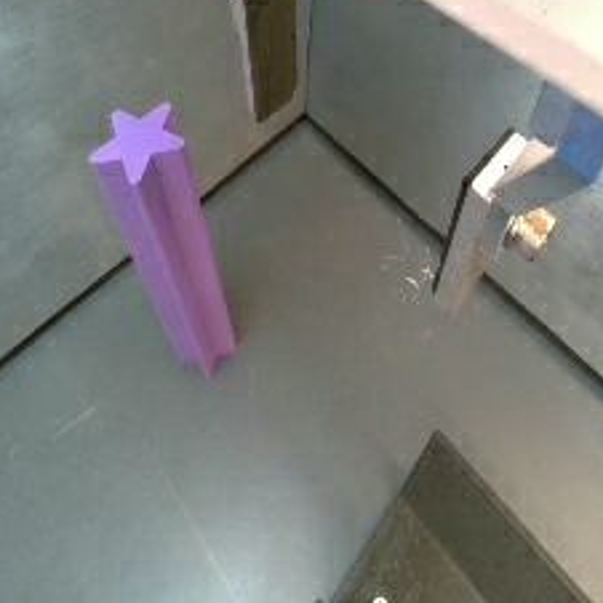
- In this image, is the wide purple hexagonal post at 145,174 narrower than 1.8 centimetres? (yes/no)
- No
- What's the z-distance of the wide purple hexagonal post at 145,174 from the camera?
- About 7.4 inches
